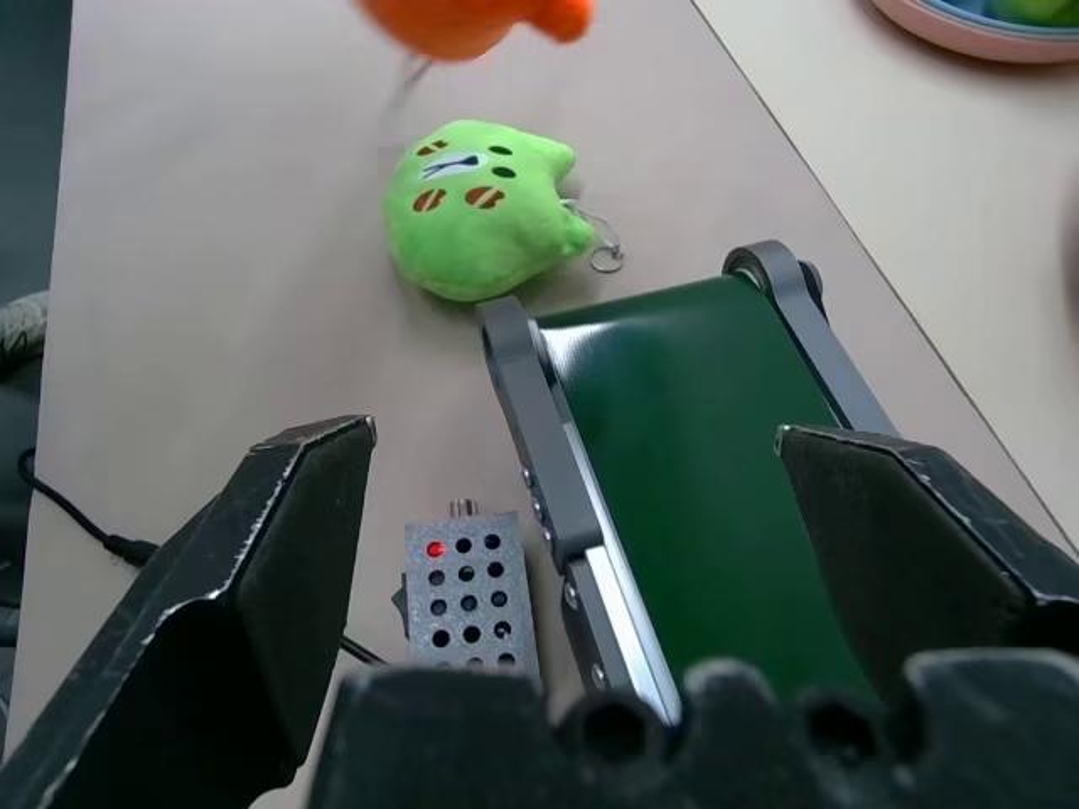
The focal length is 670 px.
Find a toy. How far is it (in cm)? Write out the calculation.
Position in the image: (477, 218)
Edge pixels: (388, 230), (554, 189)
Apparent size = sqrt((554 - 388)^2 + (230 - 189)^2) = 171 px
Actual size: about 7.5 cm
Depth = focal length * actual size / apparent size = 670 * 7.5 / 171 = 29.4 cm
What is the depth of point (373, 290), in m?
0.307
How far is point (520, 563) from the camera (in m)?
0.217
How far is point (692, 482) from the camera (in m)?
0.195
